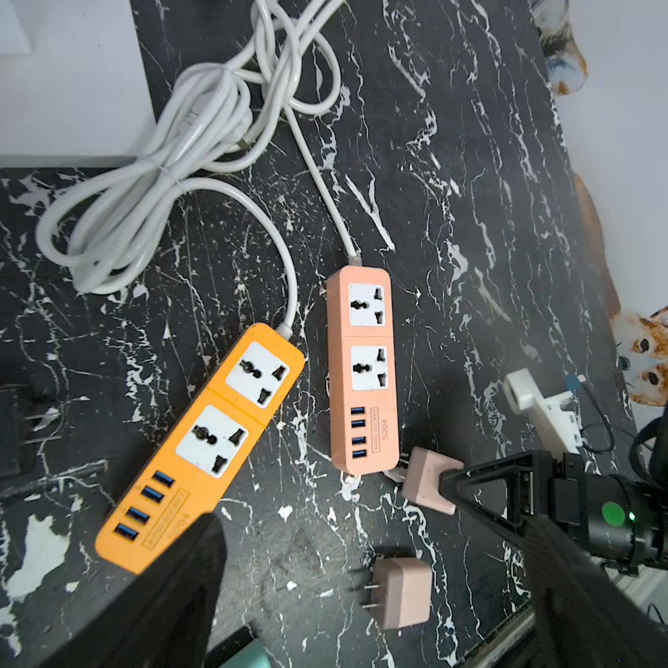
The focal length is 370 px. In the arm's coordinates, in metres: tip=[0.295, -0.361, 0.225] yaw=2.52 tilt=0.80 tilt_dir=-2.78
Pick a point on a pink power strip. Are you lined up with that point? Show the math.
Pink power strip: at (361, 371)
Where the gripper would land, going straight down: (245, 453)
Offset right in the picture ≈ 0.086 m
Offset up in the picture ≈ 0.055 m
Picture right, in the arm's axes = (cos(yaw), sin(yaw)) = (cos(2.52), sin(2.52)) = (-0.813, 0.582)
Picture up, in the arm's axes = (-sin(yaw), cos(yaw)) = (-0.582, -0.813)
Move = offset right × picture right + offset up × picture up = 0.086 × (-0.813, 0.582) + 0.055 × (-0.582, -0.813) = (-0.102, 0.005) m
New position = tip + move = (0.295, -0.361) + (-0.102, 0.005) = (0.193, -0.356) m
Length of the move = √((-0.102)² + 0.005²) = 0.102 m
Lined up (within 0.02 m)? 0.102 ≥ 0.02, so no
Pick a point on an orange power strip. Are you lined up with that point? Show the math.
Orange power strip: at (203, 445)
Where the gripper would land, going straight down: (245, 453)
Offset right in the picture ≈ -0.027 m
Offset up in the picture ≈ 0.007 m
Picture right, in the arm's axes = (cos(yaw), sin(yaw)) = (cos(2.52), sin(2.52)) = (-0.813, 0.582)
Picture up, in the arm's axes = (-sin(yaw), cos(yaw)) = (-0.582, -0.813)
Move = offset right × picture right + offset up × picture up = -0.027 × (-0.813, 0.582) + 0.007 × (-0.582, -0.813) = (0.018, -0.021) m
New position = tip + move = (0.295, -0.361) + (0.018, -0.021) = (0.313, -0.382) m
Length of the move = √(0.018² + (-0.021)²) = 0.028 m
Lined up (within 0.02 m)? 0.028 ≥ 0.02, so no
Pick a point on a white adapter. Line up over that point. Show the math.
White adapter: at (403, 593)
Where the gripper would land, going straight down: (245, 453)
Offset right in the picture ≈ 0.127 m
Offset up in the picture ≈ -0.110 m
Picture right, in the arm's axes = (cos(yaw), sin(yaw)) = (cos(2.52), sin(2.52)) = (-0.813, 0.582)
Picture up, in the arm's axes = (-sin(yaw), cos(yaw)) = (-0.582, -0.813)
Move = offset right × picture right + offset up × picture up = 0.127 × (-0.813, 0.582) + (-0.110) × (-0.582, -0.813) = (-0.039, 0.163) m
New position = tip + move = (0.295, -0.361) + (-0.039, 0.163) = (0.256, -0.198) m
Length of the move = √((-0.039)² + 0.163²) = 0.168 m
Already lined up (within 0.02 m)? 0.168 ≥ 0.02, so no
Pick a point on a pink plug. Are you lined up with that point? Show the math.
Pink plug: at (429, 480)
Where the gripper would land, going straight down: (245, 453)
Offset right in the picture ≈ 0.148 m
Offset up in the picture ≈ -0.029 m
Picture right, in the arm's axes = (cos(yaw), sin(yaw)) = (cos(2.52), sin(2.52)) = (-0.813, 0.582)
Picture up, in the arm's axes = (-sin(yaw), cos(yaw)) = (-0.582, -0.813)
Move = offset right × picture right + offset up × picture up = 0.148 × (-0.813, 0.582) + (-0.029) × (-0.582, -0.813) = (-0.103, 0.110) m
New position = tip + move = (0.295, -0.361) + (-0.103, 0.110) = (0.192, -0.251) m
Length of the move = √((-0.103)² + 0.110²) = 0.151 m
Lined up (within 0.02 m)? 0.151 ≥ 0.02, so no
